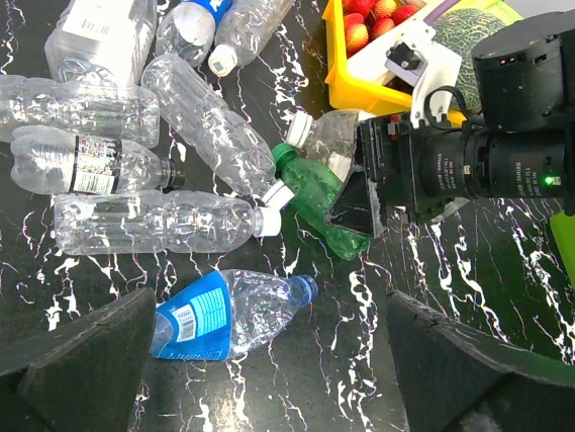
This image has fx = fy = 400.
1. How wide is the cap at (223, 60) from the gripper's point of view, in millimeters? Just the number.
38
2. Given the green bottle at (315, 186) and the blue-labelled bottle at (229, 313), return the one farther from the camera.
green bottle
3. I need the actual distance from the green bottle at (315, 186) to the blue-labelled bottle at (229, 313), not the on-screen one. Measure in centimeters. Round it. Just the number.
18
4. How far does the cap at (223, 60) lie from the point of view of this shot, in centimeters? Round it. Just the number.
48
